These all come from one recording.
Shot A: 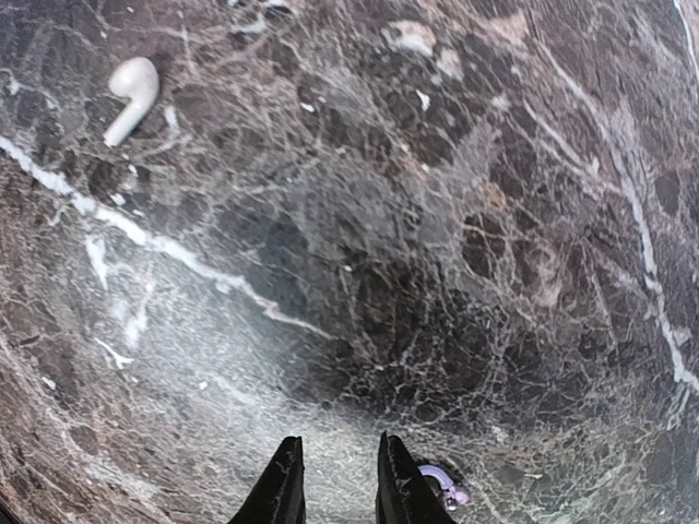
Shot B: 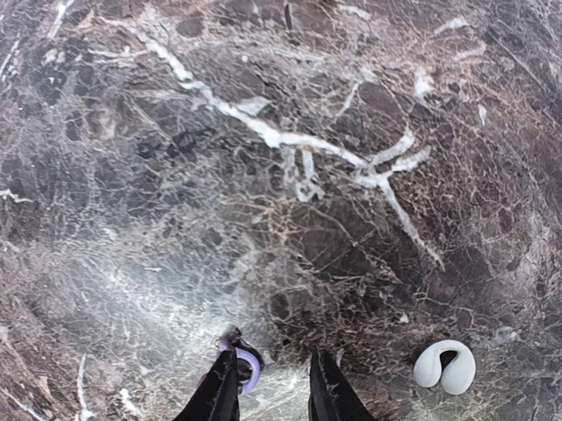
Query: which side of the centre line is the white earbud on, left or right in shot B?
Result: right
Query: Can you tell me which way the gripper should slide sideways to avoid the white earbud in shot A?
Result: right
